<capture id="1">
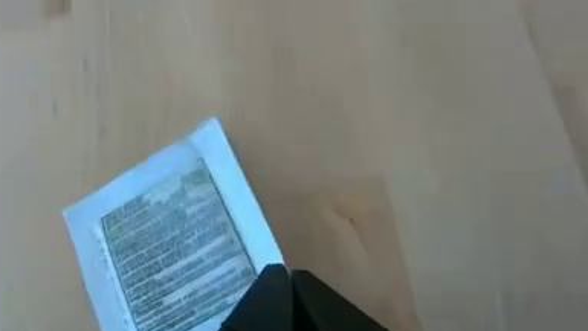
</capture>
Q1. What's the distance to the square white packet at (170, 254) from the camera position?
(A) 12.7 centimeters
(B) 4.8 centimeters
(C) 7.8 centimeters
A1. (A) 12.7 centimeters

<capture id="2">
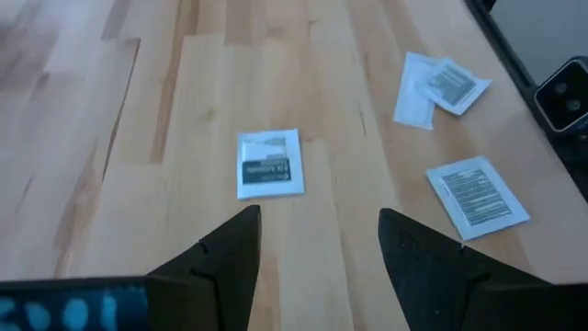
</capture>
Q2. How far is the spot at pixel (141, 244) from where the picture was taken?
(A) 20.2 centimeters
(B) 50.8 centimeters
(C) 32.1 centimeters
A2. (A) 20.2 centimeters

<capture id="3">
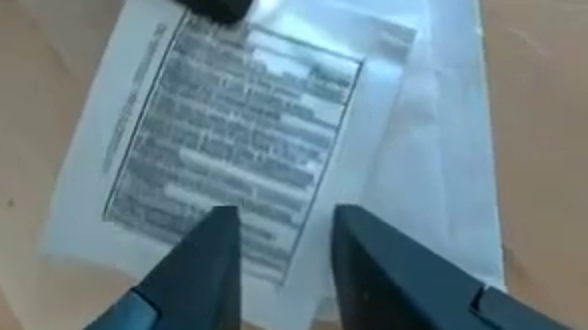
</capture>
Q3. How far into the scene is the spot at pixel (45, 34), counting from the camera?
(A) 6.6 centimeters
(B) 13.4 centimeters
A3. (B) 13.4 centimeters

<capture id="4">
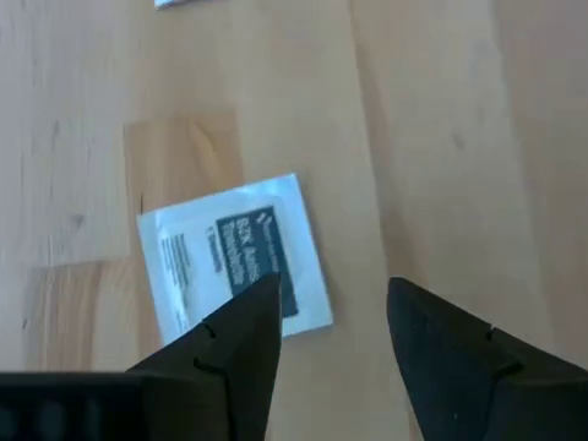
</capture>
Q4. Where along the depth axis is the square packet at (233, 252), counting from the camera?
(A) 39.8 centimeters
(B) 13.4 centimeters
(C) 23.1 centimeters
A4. (B) 13.4 centimeters

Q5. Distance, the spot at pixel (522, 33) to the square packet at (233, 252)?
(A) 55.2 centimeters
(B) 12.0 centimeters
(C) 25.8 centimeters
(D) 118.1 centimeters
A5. (B) 12.0 centimeters

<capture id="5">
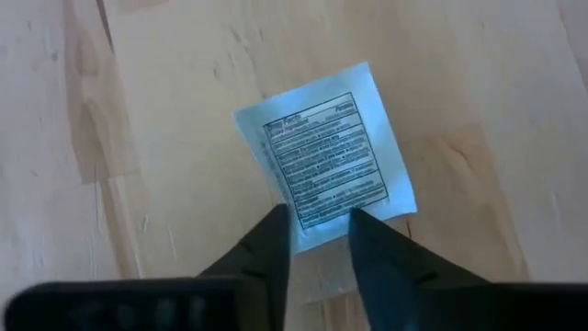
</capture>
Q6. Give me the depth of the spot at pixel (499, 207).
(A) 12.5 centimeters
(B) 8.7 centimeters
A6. (B) 8.7 centimeters

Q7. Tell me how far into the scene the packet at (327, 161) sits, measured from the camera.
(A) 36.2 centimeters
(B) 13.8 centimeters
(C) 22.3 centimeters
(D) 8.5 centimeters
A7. (D) 8.5 centimeters

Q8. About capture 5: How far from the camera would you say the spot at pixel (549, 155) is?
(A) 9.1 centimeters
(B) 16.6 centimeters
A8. (A) 9.1 centimeters

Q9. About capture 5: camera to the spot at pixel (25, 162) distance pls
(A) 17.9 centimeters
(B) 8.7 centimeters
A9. (B) 8.7 centimeters

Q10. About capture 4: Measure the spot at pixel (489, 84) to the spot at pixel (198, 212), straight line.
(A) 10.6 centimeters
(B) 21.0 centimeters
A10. (A) 10.6 centimeters

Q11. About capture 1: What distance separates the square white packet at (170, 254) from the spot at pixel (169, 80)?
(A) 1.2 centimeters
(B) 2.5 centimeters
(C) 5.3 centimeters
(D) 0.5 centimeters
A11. (C) 5.3 centimeters

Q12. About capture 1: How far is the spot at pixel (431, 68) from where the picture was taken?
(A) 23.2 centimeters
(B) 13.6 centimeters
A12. (B) 13.6 centimeters

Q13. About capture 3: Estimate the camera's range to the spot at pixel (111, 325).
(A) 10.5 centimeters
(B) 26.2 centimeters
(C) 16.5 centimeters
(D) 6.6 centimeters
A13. (D) 6.6 centimeters

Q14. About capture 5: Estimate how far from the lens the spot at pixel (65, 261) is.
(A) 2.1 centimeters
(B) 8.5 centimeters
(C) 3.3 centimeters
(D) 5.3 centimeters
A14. (B) 8.5 centimeters

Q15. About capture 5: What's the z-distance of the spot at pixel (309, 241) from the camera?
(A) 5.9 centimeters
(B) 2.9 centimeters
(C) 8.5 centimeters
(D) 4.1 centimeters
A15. (C) 8.5 centimeters

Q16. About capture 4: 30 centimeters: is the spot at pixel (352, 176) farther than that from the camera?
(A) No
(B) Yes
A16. (A) No

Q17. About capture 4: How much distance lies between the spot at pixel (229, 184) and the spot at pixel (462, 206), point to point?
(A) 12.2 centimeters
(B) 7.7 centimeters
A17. (B) 7.7 centimeters

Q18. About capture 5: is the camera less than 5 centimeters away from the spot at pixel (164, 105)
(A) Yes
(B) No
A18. (B) No

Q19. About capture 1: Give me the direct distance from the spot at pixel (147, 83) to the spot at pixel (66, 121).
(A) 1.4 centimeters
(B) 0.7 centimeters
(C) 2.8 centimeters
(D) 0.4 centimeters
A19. (C) 2.8 centimeters

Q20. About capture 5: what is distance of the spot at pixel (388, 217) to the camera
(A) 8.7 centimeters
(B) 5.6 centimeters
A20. (A) 8.7 centimeters

